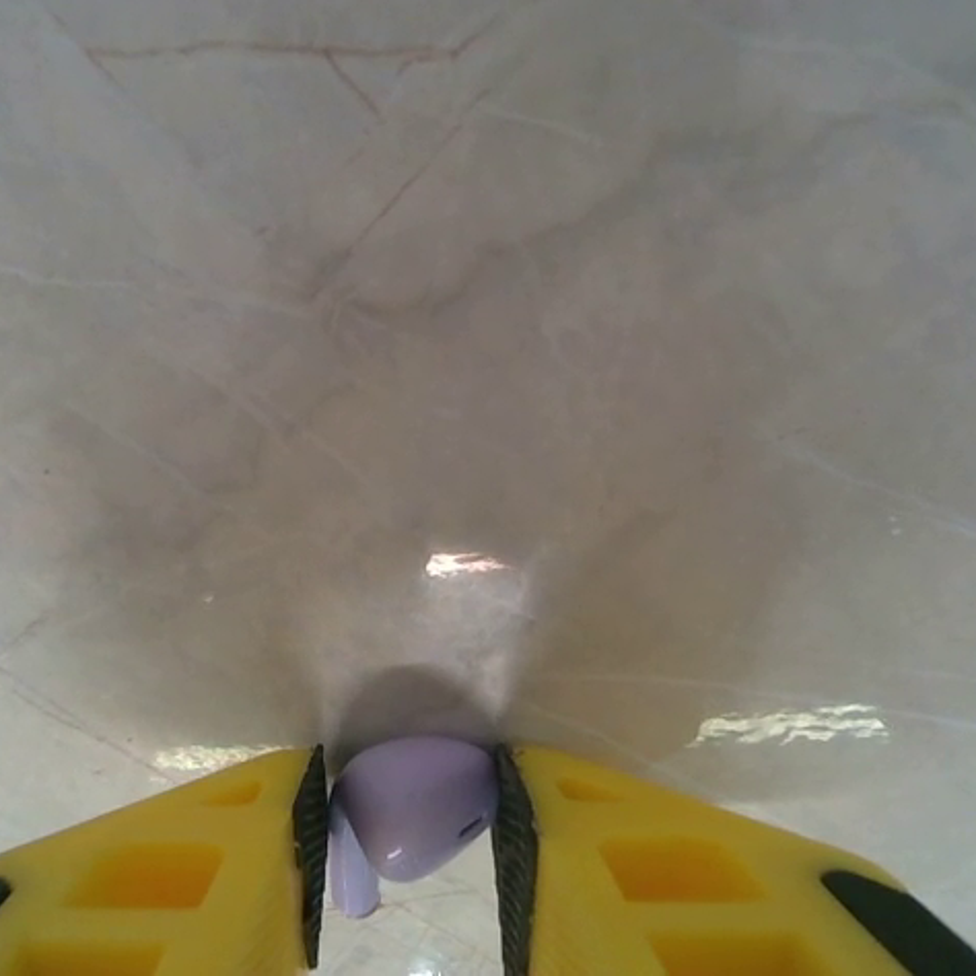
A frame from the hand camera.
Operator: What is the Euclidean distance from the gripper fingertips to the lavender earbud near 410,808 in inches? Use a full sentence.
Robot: Right now, the lavender earbud near 410,808 is 0.2 inches from the gripper tips.
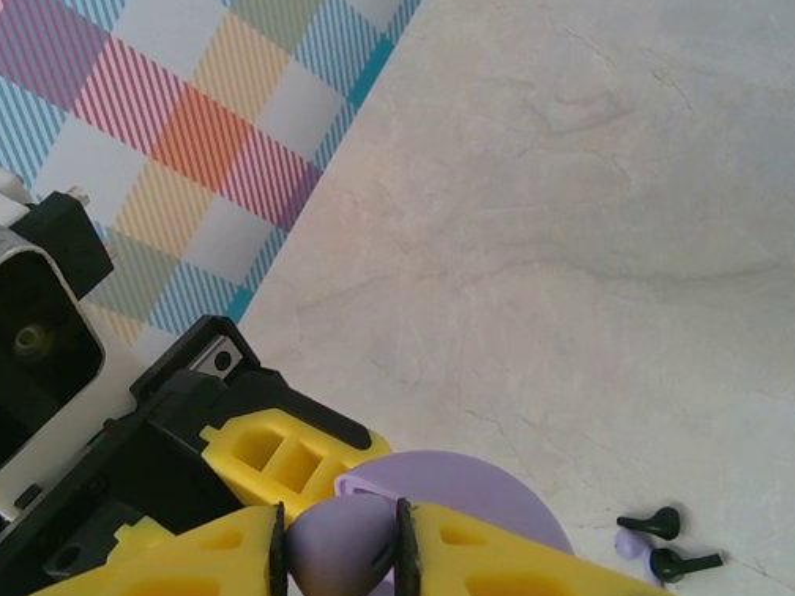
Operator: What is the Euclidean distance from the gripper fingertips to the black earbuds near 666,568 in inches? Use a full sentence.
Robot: Right now, the black earbuds near 666,568 is 11.2 inches from the gripper tips.
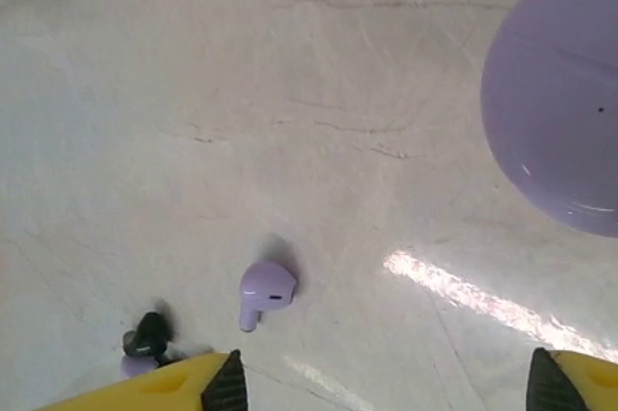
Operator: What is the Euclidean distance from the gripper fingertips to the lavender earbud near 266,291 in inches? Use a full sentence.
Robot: Right now, the lavender earbud near 266,291 is 3.5 inches from the gripper tips.
